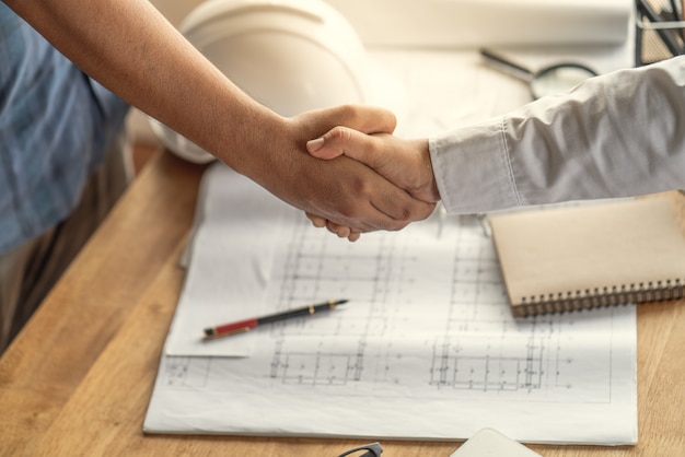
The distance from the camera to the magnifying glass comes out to 1.7 m.
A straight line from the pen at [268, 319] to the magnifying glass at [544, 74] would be 0.4 m long.
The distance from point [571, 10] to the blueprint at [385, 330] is 0.5 m.
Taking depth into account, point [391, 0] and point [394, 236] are 0.3 m apart.
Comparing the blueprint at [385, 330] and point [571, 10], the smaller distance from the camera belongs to the blueprint at [385, 330].
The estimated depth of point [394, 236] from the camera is 1.6 m.
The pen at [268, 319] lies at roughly 1.5 m from the camera.
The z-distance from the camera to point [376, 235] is 1.6 m.
